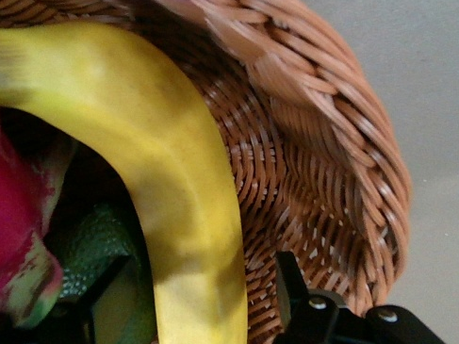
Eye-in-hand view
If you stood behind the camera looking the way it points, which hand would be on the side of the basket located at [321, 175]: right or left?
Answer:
right
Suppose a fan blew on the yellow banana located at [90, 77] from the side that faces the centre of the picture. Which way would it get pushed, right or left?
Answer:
left
